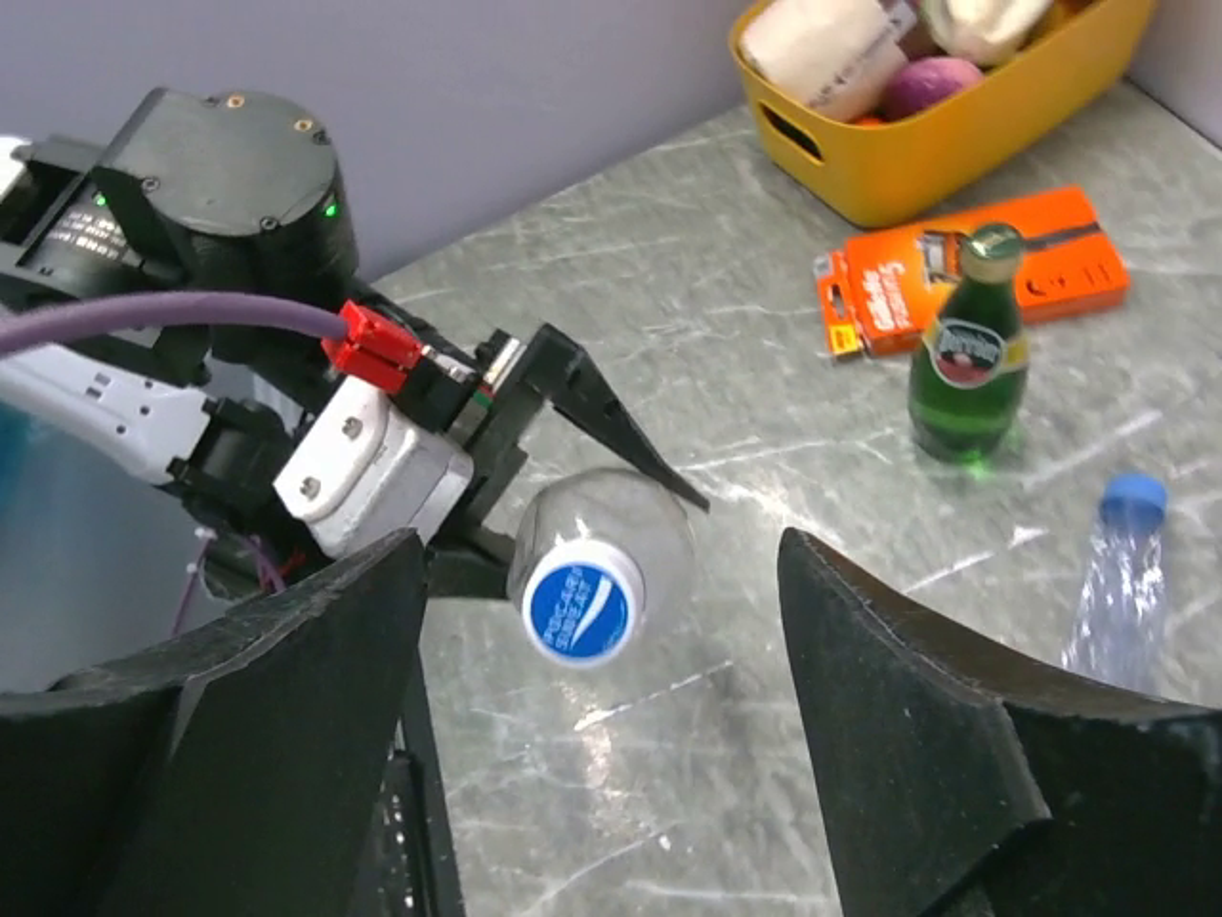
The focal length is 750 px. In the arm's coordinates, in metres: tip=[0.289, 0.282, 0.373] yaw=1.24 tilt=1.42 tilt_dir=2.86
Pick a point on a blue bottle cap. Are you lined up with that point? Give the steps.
Blue bottle cap: at (1135, 497)
Where the gripper would land if it went straight down: (783, 783)
Gap right in the picture ≈ 0.223 m
Gap up in the picture ≈ 0.145 m
Picture right, in the arm's axes = (cos(yaw), sin(yaw)) = (cos(1.24), sin(1.24)) = (0.325, 0.946)
Picture up, in the arm's axes = (-sin(yaw), cos(yaw)) = (-0.946, 0.325)
Move = gap right * picture right + gap up * picture up = 0.223 * (0.325, 0.946) + 0.145 * (-0.946, 0.325) = (-0.065, 0.258) m
Target = tip + move = (0.289, 0.282) + (-0.065, 0.258) = (0.224, 0.540) m
Length of the move = sqrt((-0.065)^2 + 0.258^2) = 0.266 m
Lined up (within 0.02 m)? 0.266 >= 0.02, so no
